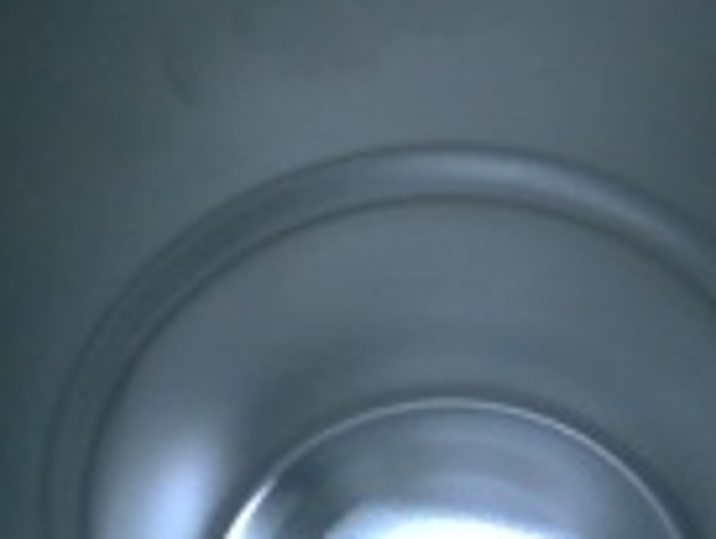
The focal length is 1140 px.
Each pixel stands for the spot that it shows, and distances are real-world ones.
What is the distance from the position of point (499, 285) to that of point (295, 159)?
0.026m

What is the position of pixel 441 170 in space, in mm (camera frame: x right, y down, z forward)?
(9, -10, 118)

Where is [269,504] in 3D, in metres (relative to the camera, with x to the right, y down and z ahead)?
(-0.010, 0.028, 0.131)

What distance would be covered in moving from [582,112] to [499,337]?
2.8 cm

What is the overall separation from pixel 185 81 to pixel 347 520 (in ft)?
0.180

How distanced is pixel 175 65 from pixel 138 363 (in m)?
0.030

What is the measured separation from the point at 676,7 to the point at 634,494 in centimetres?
5.4

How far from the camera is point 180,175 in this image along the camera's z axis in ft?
0.365

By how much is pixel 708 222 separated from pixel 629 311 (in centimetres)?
1.5

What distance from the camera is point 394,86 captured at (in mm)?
113

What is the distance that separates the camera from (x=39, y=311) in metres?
0.100

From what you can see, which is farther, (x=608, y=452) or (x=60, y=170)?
(x=608, y=452)

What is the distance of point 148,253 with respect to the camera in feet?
0.367

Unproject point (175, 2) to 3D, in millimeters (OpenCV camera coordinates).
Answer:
(-16, -24, 103)

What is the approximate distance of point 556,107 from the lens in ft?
0.366

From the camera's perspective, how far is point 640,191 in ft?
0.367

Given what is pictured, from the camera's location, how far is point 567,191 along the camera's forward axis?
0.116 metres

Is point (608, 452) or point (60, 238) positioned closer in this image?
point (60, 238)

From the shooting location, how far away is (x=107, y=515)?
0.341 ft

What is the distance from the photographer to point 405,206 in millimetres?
120
